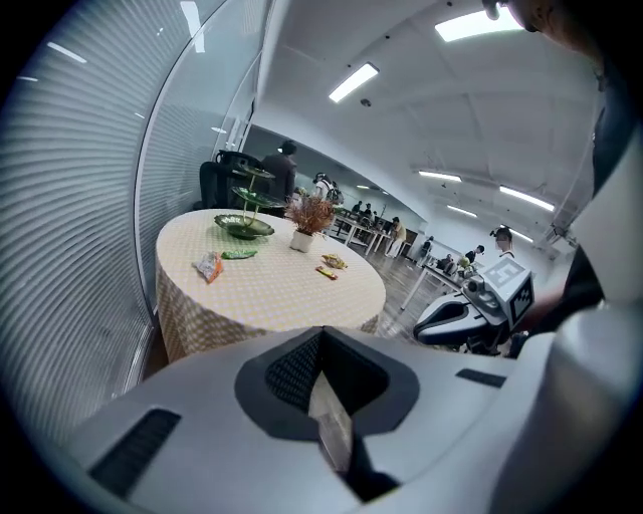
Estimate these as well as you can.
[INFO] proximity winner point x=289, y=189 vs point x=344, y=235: Point x=289, y=189
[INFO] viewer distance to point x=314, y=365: 0.090 m
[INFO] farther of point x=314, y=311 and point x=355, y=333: Point x=314, y=311
